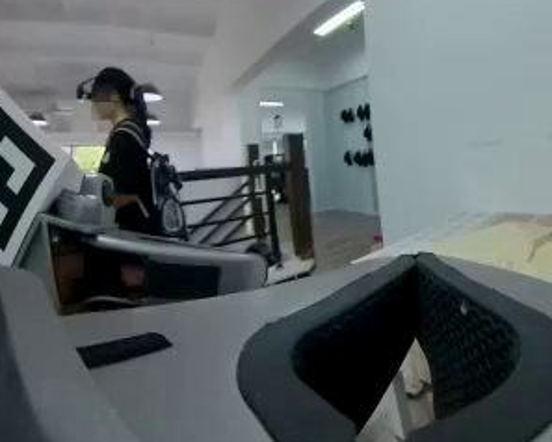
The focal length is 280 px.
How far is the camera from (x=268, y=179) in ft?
8.514

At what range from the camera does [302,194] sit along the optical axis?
2619 mm

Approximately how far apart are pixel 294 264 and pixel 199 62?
16.629 feet

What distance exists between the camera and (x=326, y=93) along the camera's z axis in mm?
4922

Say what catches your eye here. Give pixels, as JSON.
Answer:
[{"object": "person", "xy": [127, 151]}]

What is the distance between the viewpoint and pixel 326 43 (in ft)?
13.649

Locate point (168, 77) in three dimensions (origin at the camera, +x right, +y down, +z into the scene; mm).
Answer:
(-2377, -2656, 5616)

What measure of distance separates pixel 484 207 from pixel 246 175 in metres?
1.877

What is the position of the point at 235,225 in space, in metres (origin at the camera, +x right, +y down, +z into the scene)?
(-0.492, 0.060, 3.773)

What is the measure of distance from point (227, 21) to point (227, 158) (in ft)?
7.323

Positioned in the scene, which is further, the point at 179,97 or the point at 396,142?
the point at 179,97

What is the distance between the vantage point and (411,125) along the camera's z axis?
46.16 inches

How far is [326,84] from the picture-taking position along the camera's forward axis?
4.606 metres

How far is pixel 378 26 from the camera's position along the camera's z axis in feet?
4.011

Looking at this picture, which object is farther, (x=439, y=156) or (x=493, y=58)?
(x=439, y=156)

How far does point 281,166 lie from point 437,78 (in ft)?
5.618

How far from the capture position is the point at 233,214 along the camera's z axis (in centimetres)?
369.1

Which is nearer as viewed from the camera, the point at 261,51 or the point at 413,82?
the point at 413,82
